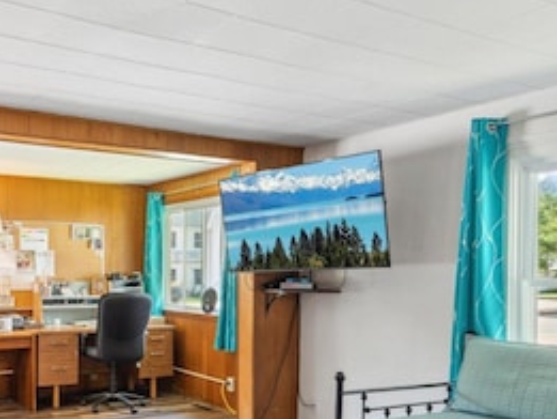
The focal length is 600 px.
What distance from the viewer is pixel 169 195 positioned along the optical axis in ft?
21.2

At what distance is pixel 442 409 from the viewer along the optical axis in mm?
3711

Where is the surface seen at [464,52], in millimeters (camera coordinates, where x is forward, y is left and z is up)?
(2941, -730, 648)

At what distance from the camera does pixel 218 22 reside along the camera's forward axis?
2375 millimetres

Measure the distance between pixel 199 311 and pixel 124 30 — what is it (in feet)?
13.4

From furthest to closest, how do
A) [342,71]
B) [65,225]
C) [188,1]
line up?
1. [65,225]
2. [342,71]
3. [188,1]

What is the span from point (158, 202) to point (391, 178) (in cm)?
297

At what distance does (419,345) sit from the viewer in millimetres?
3964

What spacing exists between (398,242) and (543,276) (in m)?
0.82

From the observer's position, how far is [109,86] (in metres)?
3.04

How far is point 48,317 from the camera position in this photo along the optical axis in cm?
569

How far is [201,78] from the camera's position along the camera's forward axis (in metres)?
3.02

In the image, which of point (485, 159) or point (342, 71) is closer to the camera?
point (342, 71)

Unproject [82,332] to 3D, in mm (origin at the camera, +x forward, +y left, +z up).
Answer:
(5341, 1829, -1149)

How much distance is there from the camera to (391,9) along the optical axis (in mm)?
2415

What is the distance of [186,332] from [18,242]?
1.94 meters

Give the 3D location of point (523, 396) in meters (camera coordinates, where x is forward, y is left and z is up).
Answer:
(3.07, -1.06, -0.87)

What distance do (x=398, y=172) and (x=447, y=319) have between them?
987 millimetres

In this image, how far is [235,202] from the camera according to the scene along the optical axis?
13.8 ft

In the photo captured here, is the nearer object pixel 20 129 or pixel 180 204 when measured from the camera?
pixel 20 129

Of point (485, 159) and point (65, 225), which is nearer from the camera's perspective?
point (485, 159)

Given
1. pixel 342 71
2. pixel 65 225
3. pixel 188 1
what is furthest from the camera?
pixel 65 225

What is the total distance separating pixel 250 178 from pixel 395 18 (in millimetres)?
1817
